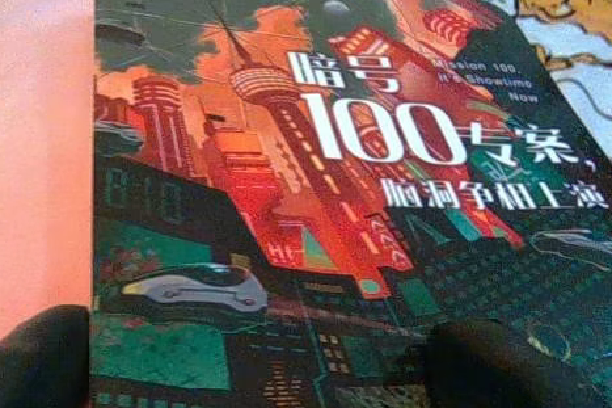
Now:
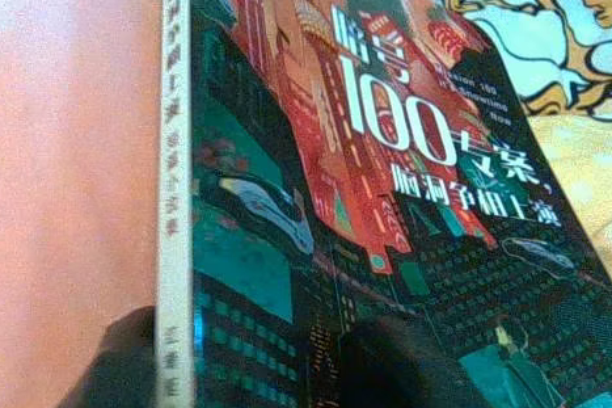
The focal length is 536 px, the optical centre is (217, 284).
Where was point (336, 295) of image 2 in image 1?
on the gripper
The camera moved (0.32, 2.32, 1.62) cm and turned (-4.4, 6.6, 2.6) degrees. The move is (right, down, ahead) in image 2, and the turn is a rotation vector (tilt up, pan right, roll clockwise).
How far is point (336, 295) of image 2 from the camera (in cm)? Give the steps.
Same point in image 1: it moves with the camera, so can't triangulate
Estimated depth ≈ 10.7 cm
